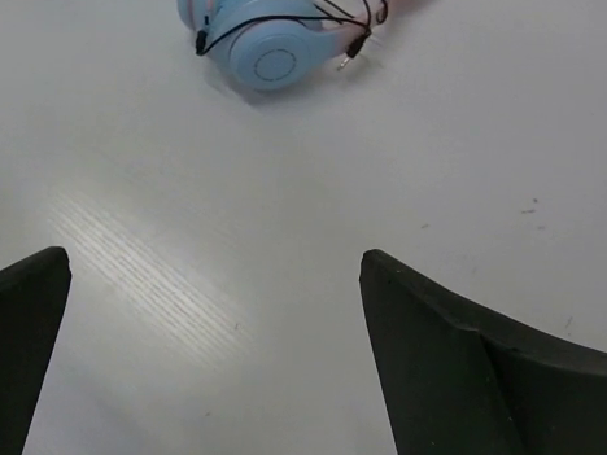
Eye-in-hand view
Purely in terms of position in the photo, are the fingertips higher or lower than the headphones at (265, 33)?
The fingertips are lower in the photo.
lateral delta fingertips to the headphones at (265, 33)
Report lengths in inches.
Roughly 1.1 in to the right for the headphones at (265, 33).
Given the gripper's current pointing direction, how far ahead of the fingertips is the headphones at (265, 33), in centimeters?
Still 25.3 cm.
